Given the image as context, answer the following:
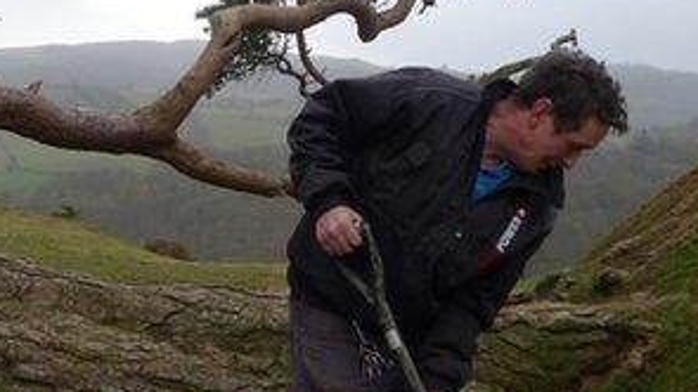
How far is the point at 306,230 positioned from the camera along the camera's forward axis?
11.6ft

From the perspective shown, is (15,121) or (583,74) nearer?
(583,74)

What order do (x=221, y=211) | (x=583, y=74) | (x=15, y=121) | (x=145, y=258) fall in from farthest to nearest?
(x=221, y=211)
(x=145, y=258)
(x=15, y=121)
(x=583, y=74)

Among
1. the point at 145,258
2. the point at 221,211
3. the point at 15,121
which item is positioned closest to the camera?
the point at 15,121

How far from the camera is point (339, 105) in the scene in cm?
350

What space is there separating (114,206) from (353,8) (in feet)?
130

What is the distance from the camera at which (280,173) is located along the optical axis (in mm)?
8969

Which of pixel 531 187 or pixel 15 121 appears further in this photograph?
pixel 15 121

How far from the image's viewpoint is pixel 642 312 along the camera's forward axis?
4.80 metres

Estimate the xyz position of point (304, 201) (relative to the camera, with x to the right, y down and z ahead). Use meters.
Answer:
(-0.15, 0.02, 3.28)

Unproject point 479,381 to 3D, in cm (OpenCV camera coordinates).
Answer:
(58, 83, 462)

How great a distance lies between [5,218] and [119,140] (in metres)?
12.6

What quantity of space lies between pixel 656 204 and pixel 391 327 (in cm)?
384

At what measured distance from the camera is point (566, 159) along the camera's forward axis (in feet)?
11.2

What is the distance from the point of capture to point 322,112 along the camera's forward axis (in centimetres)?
347

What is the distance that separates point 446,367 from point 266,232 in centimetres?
3596

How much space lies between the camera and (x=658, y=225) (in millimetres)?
5893

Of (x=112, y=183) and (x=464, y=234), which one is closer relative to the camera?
(x=464, y=234)

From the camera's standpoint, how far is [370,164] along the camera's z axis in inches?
137

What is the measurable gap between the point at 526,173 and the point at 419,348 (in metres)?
0.71

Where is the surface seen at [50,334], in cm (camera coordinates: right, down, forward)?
(-135, 63, 453)

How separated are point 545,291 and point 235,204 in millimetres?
40226

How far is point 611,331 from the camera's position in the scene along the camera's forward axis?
474cm
